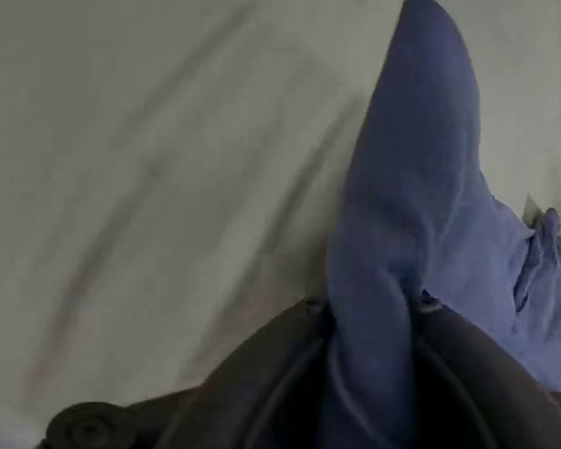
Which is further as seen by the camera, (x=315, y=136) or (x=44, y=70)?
(x=315, y=136)

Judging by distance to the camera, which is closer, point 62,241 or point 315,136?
point 62,241

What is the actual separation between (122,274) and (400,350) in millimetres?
104

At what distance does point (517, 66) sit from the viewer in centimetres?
31.6

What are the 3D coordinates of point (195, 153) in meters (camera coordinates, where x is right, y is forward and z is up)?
(-0.037, 0.156, 0.029)

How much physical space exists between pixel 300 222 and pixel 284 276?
0.026m

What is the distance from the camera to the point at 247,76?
0.168m

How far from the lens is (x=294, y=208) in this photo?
7.03 inches

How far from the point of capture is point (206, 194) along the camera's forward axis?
0.518 ft

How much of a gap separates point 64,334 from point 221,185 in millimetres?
90

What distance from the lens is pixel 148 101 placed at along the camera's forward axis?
145mm

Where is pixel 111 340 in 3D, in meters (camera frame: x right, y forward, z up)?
(-0.066, 0.138, -0.047)

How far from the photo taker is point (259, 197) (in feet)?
0.557

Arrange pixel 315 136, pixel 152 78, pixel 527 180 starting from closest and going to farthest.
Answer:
pixel 152 78
pixel 315 136
pixel 527 180

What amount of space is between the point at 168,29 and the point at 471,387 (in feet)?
0.554

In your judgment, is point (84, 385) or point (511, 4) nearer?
point (84, 385)

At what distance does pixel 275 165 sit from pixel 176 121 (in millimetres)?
50

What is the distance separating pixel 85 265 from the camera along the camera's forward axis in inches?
5.27

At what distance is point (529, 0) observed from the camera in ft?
1.206

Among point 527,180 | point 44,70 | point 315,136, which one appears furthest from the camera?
point 527,180

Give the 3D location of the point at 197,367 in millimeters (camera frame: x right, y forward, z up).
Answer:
(-37, 154, -61)

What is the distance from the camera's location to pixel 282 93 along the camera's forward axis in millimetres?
177

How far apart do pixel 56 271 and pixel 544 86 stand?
0.490 meters
